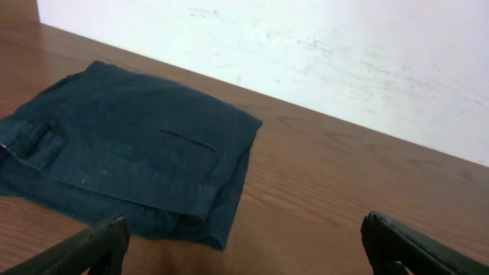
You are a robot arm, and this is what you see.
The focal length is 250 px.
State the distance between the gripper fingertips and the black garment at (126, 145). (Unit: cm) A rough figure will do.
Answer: Right now, the black garment at (126, 145) is 22 cm from the gripper tips.
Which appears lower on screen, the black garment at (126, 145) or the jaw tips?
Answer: The jaw tips are lower in the photo.
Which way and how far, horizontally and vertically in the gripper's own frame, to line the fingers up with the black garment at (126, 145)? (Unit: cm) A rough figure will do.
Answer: To line the gripper up with the black garment at (126, 145) in its own frame, it should move 13 cm to the left and 5 cm down.
